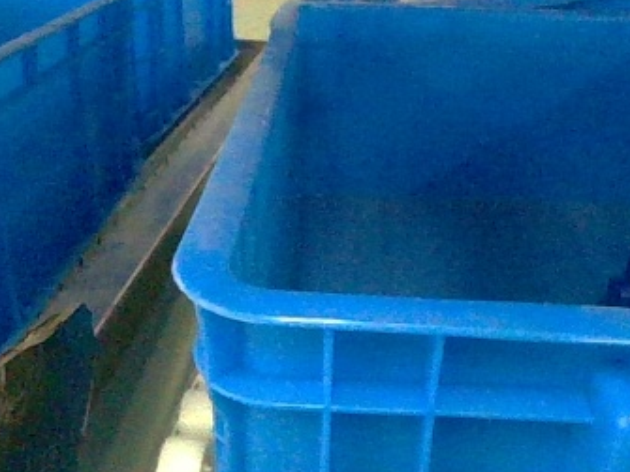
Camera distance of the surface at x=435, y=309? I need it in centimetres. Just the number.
19.0
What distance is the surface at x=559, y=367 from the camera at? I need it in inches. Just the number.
7.6
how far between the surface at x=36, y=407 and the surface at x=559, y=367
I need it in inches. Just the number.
5.5
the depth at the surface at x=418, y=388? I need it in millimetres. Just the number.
198
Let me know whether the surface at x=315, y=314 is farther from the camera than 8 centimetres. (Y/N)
Y
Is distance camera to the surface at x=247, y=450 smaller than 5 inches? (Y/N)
N
